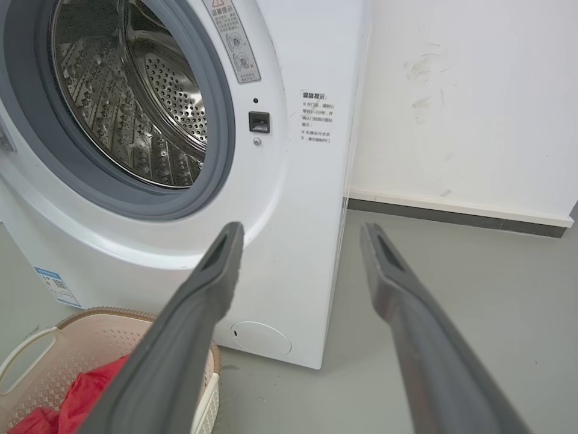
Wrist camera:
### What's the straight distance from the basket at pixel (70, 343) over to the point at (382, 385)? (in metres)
It comes to 0.568 metres.

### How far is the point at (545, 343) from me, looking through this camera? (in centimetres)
Estimated at 60.2 centimetres.

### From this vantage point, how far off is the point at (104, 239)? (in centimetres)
Roughly 51.1 centimetres.

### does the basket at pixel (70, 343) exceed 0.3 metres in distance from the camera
Yes.

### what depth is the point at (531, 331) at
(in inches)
Roughly 24.7 inches from the viewpoint.

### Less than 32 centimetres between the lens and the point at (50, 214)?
No.

